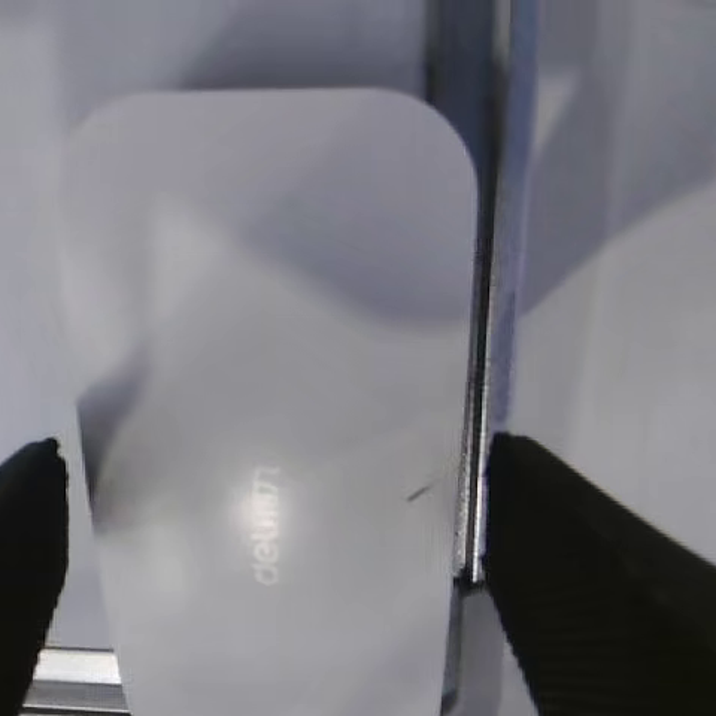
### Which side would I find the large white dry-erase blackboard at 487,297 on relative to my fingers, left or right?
right

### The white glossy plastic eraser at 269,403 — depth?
about 111 mm

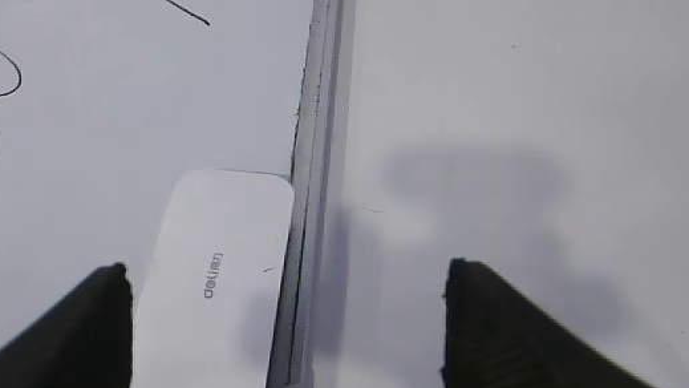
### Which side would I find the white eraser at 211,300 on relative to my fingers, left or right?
left

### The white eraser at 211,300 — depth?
about 285 mm

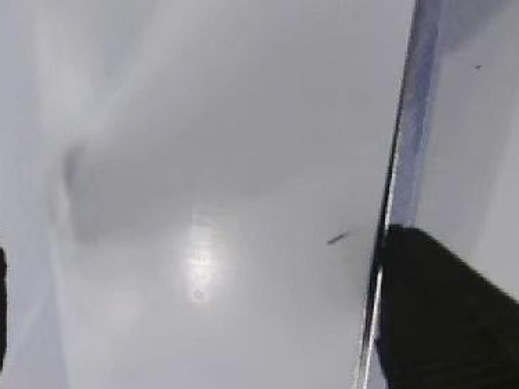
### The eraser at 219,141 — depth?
about 118 mm

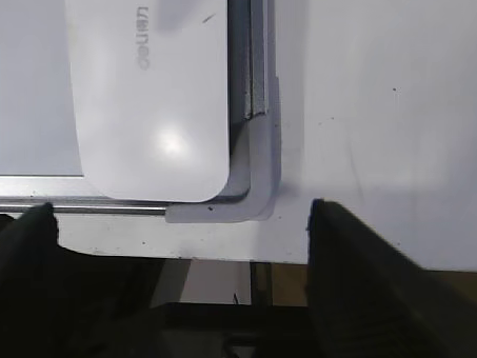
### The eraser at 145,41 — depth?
about 189 mm

